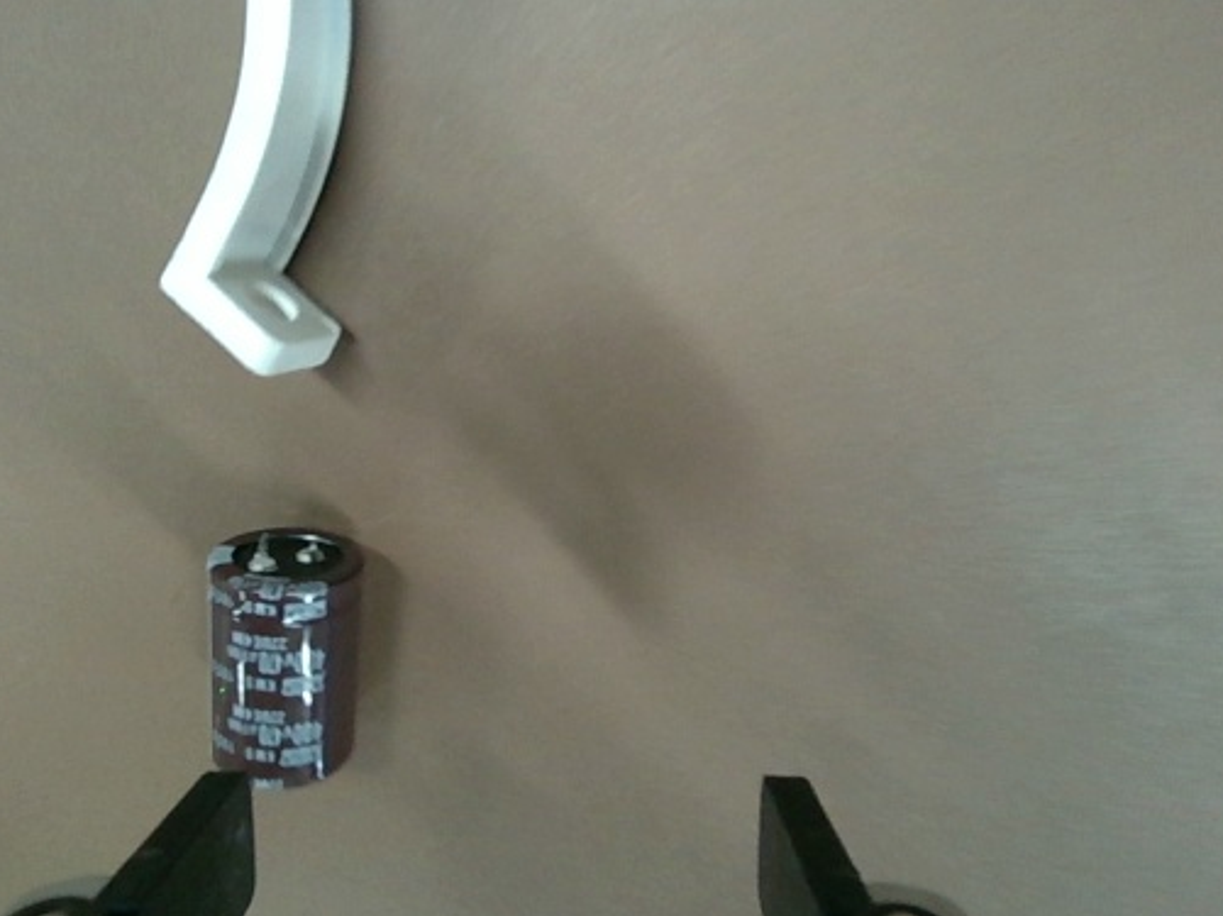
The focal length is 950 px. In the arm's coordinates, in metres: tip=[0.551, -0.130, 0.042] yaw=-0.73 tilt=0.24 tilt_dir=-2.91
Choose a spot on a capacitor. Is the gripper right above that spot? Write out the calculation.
Capacitor: at (284, 660)
Where the gripper would land: (546, 699)
Error right in the picture ≈ -0.048 m
Error up in the picture ≈ 0.020 m
Picture right, in the arm's axes = (cos(yaw), sin(yaw)) = (cos(-0.73), sin(-0.73)) = (0.745, -0.667)
Picture up, in the arm's axes = (-sin(yaw), cos(yaw)) = (0.667, 0.745)
Move = error right × picture right + error up × picture up = -0.048 × (0.745, -0.667) + 0.020 × (0.667, 0.745) = (-0.022, 0.047) m
Goal = tip + move = (0.551, -0.130) + (-0.022, 0.047) = (0.529, -0.083) m
Length of the move = √((-0.022)² + 0.047²) = 0.052 m
Lined up (within 0.02 m)? 0.052 ≥ 0.02, so no
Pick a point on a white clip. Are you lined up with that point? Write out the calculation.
White clip: at (289, 101)
Where the gripper would land: (546, 699)
Error right in the picture ≈ -0.036 m
Error up in the picture ≈ 0.123 m
Picture right, in the arm's axes = (cos(yaw), sin(yaw)) = (cos(-0.73), sin(-0.73)) = (0.745, -0.667)
Picture up, in the arm's axes = (-sin(yaw), cos(yaw)) = (0.667, 0.745)
Move = error right × picture right + error up × picture up = -0.036 × (0.745, -0.667) + 0.123 × (0.667, 0.745) = (0.055, 0.116) m
Goal = tip + move = (0.551, -0.130) + (0.055, 0.116) = (0.606, -0.014) m
Length of the move = √(0.055² + 0.116²) = 0.128 m
Lined up (within 0.02 m)? 0.128 ≥ 0.02, so no
